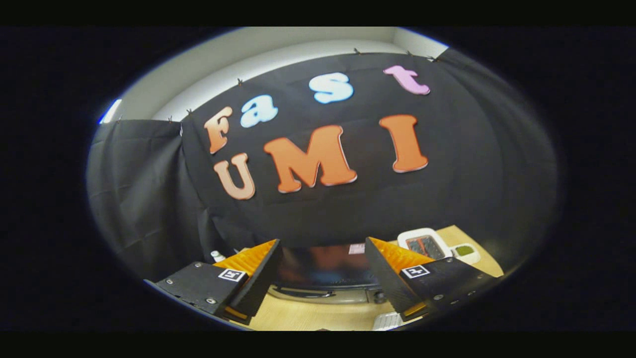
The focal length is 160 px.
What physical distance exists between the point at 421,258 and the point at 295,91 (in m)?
0.882

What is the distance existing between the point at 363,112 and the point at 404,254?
71.8 cm

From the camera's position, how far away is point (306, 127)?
2.372 ft

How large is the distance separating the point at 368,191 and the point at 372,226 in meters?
0.211

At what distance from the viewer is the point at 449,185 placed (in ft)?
2.104

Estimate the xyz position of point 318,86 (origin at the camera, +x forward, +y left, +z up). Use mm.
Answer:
(662, 20, 561)

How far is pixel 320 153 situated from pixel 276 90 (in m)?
0.479

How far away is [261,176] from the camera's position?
32.77 inches

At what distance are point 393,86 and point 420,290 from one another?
871 mm

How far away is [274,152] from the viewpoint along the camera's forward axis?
780 millimetres

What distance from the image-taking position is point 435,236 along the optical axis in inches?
17.48

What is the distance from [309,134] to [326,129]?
8.7cm

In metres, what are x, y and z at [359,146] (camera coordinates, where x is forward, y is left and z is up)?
(0.693, -0.168, 0.200)

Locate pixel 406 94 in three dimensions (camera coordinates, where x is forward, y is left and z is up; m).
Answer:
(0.595, -0.407, 0.506)

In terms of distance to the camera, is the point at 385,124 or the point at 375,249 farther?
the point at 385,124

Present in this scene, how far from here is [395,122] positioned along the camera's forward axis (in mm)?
637

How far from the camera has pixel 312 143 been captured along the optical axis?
2.389ft

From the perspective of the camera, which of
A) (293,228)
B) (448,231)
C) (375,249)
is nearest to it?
(375,249)

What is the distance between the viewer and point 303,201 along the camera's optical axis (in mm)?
807

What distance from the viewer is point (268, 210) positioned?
2.872ft

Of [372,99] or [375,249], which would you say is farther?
[372,99]

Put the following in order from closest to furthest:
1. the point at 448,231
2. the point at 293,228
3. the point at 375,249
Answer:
the point at 375,249
the point at 448,231
the point at 293,228

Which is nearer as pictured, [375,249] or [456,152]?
[375,249]
